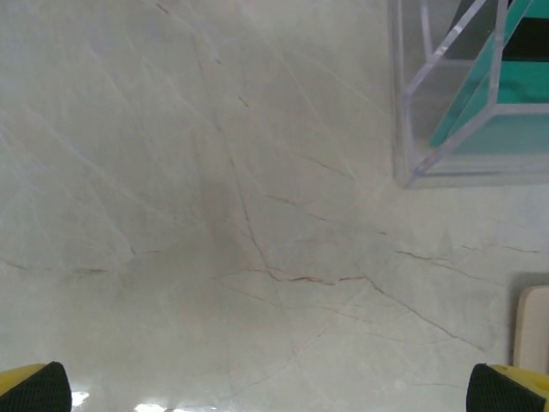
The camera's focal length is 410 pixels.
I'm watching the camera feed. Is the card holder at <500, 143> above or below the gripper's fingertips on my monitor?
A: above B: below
A

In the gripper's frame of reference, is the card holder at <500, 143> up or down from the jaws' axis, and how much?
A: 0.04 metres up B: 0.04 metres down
A

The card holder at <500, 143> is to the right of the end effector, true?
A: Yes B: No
A

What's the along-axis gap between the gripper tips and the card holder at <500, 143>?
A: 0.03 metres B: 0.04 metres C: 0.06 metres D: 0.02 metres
C

